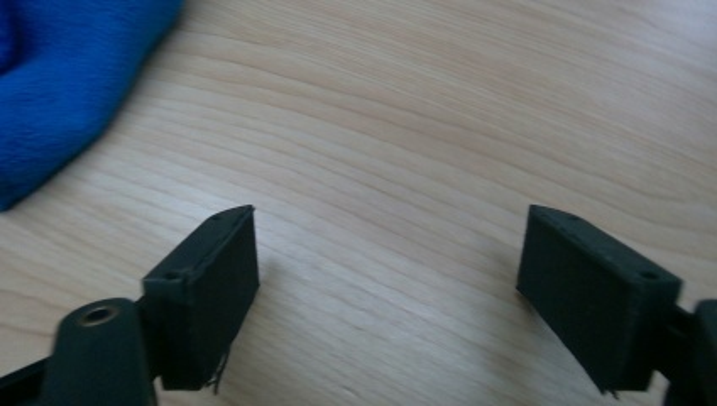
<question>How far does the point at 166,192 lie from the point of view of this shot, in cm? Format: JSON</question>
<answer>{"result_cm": 11.9}</answer>
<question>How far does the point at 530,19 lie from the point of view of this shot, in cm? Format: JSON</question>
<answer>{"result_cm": 16.3}</answer>
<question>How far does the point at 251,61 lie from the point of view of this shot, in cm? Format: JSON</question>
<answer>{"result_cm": 14.8}</answer>
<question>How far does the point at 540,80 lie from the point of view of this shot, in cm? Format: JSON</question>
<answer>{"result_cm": 14.4}</answer>
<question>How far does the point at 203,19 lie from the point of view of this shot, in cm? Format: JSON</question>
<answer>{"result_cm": 16.1}</answer>
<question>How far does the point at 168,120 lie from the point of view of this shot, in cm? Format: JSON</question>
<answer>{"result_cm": 13.3}</answer>
